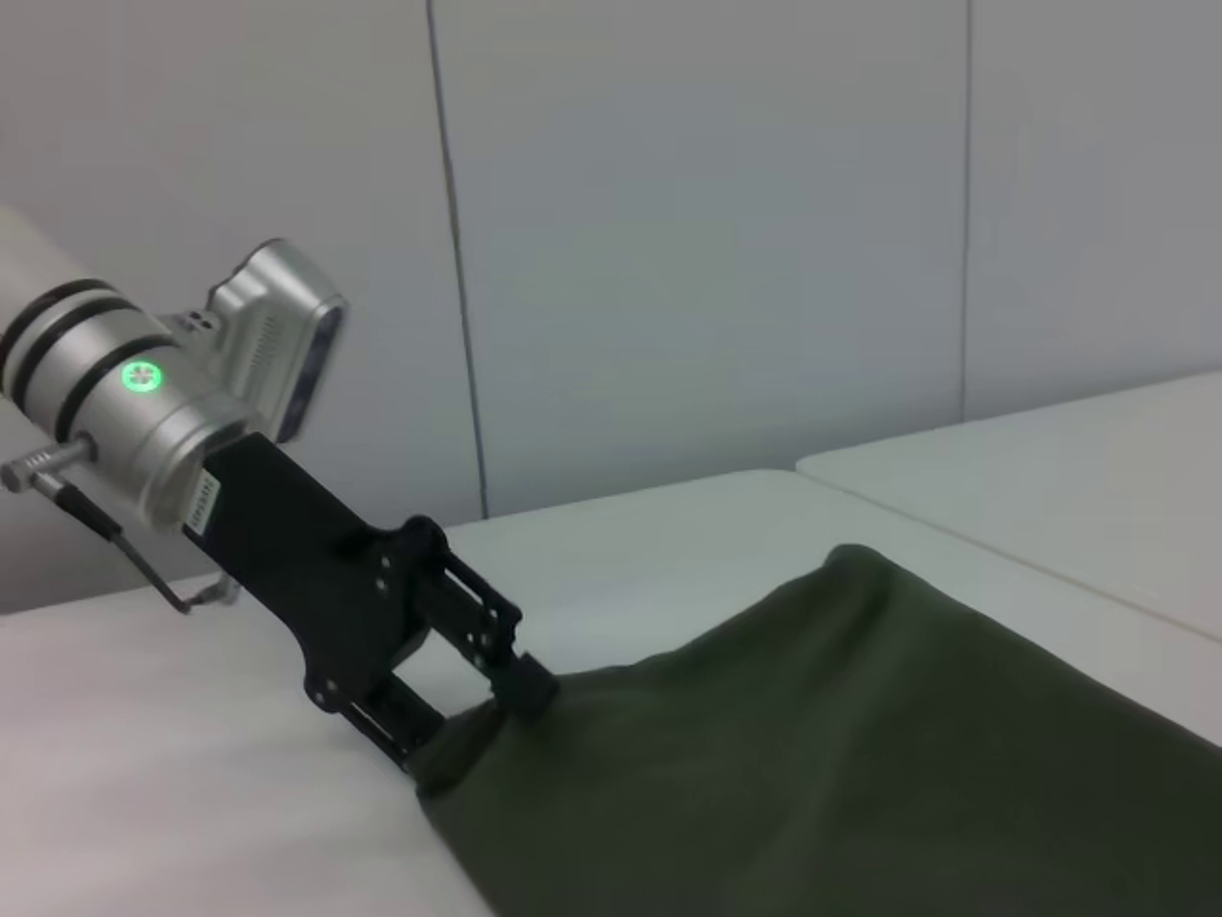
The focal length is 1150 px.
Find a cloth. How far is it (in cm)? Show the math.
Position in the image: (860, 749)
Opposite edges: (443, 731), (1184, 731)
Size in the image = 1184 - 443 = 741 px
True size ≈ 27.5 cm
Distance from the camera = focal length × true size / size in the image = 1150 × 27.5 / 741 = 42.7 cm
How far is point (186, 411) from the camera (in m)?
0.400
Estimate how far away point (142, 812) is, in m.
0.425
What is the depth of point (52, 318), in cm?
39.7
